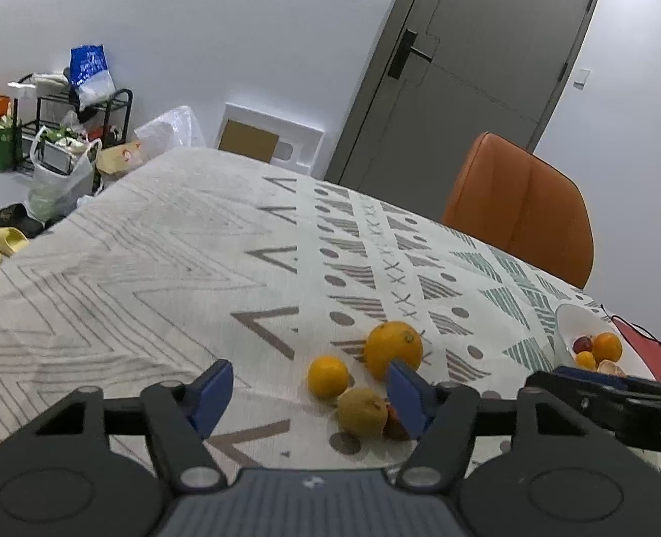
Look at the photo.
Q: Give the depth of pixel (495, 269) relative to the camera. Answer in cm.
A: About 47.2 centimeters
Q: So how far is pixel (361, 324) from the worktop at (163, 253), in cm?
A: About 15.2 centimeters
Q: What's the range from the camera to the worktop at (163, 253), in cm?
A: About 25.5 centimeters
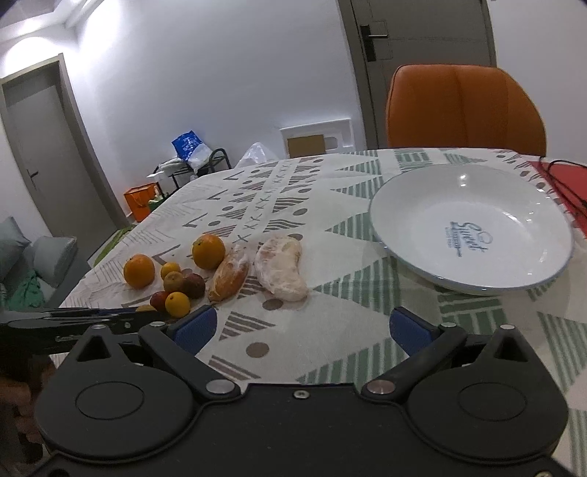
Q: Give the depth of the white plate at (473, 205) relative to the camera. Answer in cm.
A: About 27.0 centimeters
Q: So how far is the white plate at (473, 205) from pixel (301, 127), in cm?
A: About 153.8 centimeters
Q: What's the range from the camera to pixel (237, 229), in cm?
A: About 34.4 centimeters
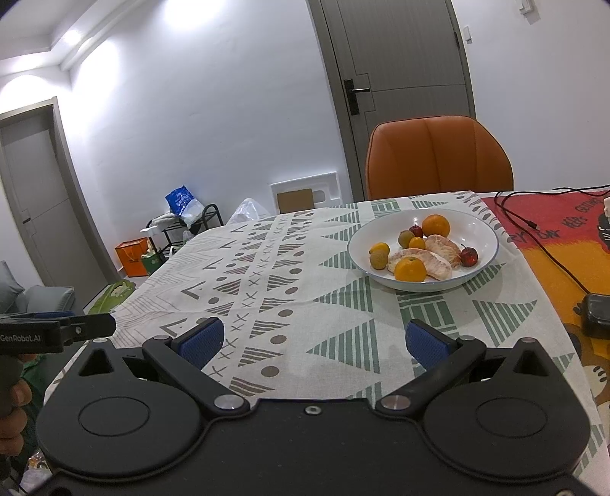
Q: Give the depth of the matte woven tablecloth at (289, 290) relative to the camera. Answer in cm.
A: About 39.6 centimeters
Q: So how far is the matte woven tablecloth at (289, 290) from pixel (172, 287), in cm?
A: About 23.8 centimeters
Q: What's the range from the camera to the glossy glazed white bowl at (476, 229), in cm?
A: About 36.4 centimeters
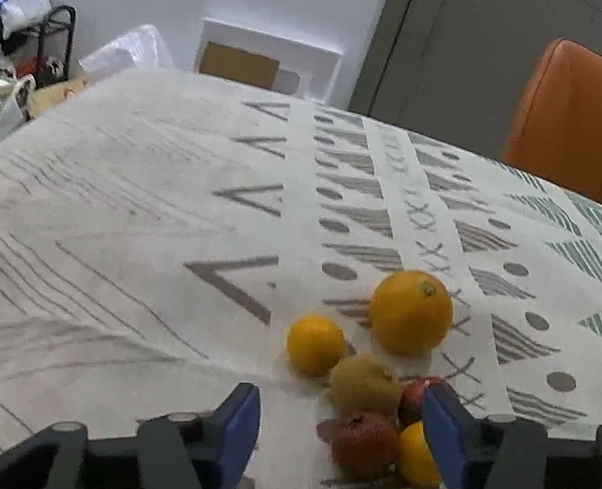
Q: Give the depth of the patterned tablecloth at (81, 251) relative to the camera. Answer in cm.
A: About 23.2 centimeters
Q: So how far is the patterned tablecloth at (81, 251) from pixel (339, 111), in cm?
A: About 33.1 centimeters
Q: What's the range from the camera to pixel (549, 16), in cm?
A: About 146.5 centimeters
